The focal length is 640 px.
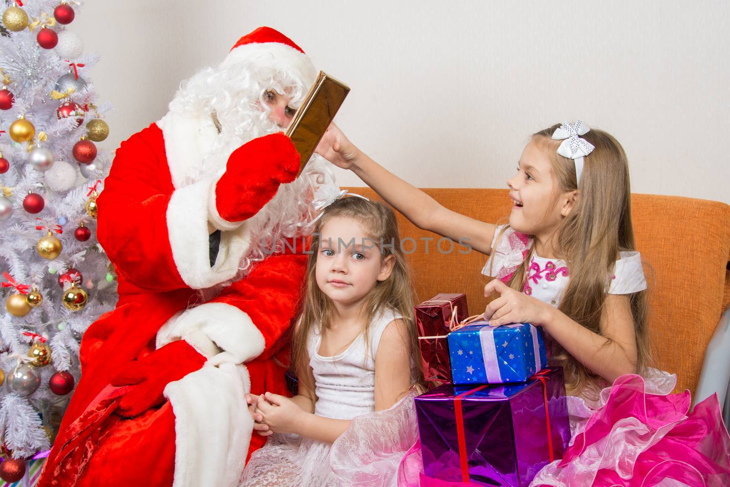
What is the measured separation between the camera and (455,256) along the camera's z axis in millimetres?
2008

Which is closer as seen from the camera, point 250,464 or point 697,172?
point 250,464

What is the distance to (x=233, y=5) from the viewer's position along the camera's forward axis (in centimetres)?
290

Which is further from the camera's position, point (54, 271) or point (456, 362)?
point (54, 271)

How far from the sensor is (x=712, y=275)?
5.39ft

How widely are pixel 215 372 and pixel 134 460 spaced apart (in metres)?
0.26

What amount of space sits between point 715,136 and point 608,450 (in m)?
1.33

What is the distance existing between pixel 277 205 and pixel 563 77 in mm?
1177

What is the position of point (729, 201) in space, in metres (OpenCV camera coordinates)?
(1.22, -0.14, 2.13)

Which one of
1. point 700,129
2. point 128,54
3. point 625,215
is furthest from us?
point 128,54

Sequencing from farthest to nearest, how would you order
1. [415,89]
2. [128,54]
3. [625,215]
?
1. [128,54]
2. [415,89]
3. [625,215]

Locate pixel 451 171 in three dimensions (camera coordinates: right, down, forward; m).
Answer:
(0.34, -0.28, 2.54)

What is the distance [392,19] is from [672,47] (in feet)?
3.42

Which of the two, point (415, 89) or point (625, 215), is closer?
point (625, 215)

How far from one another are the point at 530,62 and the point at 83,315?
189cm

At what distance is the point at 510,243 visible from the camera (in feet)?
5.57

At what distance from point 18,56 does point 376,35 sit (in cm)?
132

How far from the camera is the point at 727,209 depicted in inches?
68.1

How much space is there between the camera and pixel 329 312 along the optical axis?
169 centimetres

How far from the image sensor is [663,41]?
83.3 inches

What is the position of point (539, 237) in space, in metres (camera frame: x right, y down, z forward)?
(0.44, -0.02, 1.61)

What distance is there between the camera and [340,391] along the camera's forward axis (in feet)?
5.33

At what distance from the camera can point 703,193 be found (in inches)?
84.4
